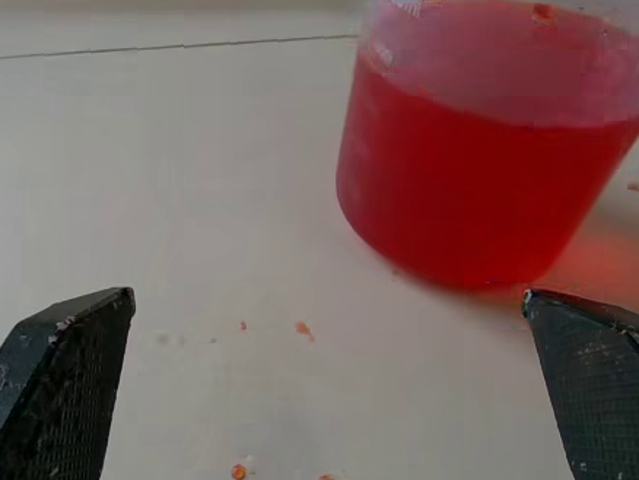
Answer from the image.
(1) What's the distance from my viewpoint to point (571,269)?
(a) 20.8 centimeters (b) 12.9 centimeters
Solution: a
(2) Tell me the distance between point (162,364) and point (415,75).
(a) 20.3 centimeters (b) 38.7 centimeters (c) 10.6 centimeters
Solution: c
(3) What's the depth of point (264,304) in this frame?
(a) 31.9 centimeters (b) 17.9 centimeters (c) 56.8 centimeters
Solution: b
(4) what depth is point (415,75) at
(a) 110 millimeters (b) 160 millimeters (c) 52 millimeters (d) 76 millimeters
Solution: b
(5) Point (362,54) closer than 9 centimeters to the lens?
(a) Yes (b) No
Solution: b
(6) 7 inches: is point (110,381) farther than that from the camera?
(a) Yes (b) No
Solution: b
